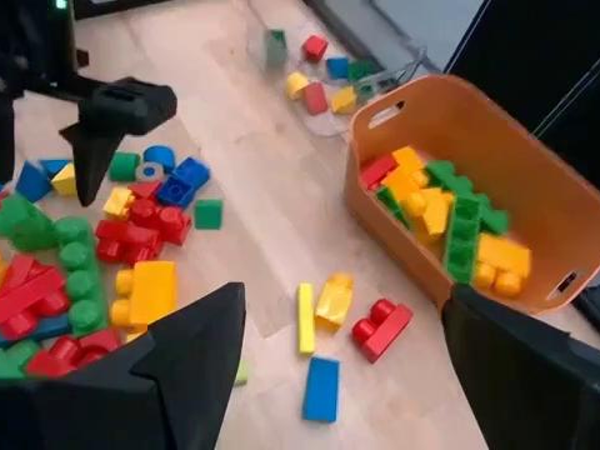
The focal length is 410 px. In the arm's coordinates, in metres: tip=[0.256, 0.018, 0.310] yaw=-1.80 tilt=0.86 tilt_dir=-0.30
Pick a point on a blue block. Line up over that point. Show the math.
Blue block: pixel (320, 406)
Spot straight below the gripper: (293, 404)
Error right in the image ≈ 0.023 m
Error up in the image ≈ -0.004 m
Image right, in the arm's axes = (cos(yaw), sin(yaw)) = (cos(-1.80), sin(-1.80)) = (-0.227, -0.974)
Image up, in the arm's axes = (-sin(yaw), cos(yaw)) = (0.974, -0.227)
Move = error right · image right + error up · image up = 0.023 · (-0.227, -0.974) + (-0.004) · (0.974, -0.227) = (-0.009, -0.021) m
New position = tip + move = (0.256, 0.018) + (-0.009, -0.021) = (0.247, -0.003) m
Distance to move = √((-0.009)² + (-0.021)²) = 0.023 m
Already lined up (within 0.02 m)? 0.023 ≥ 0.02, so no
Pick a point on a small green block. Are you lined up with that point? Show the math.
Small green block: pixel (209, 210)
Spot straight below the gripper: (293, 404)
Error right in the image ≈ -0.104 m
Error up in the image ≈ 0.208 m
Image right, in the arm's axes = (cos(yaw), sin(yaw)) = (cos(-1.80), sin(-1.80)) = (-0.227, -0.974)
Image up, in the arm's axes = (-sin(yaw), cos(yaw)) = (0.974, -0.227)
Move = error right · image right + error up · image up = -0.104 · (-0.227, -0.974) + 0.208 · (0.974, -0.227) = (0.226, 0.054) m
New position = tip + move = (0.256, 0.018) + (0.226, 0.054) = (0.482, 0.072) m
Distance to move = √(0.226² + 0.054²) = 0.232 m
Lined up (within 0.02 m)? 0.232 ≥ 0.02, so no
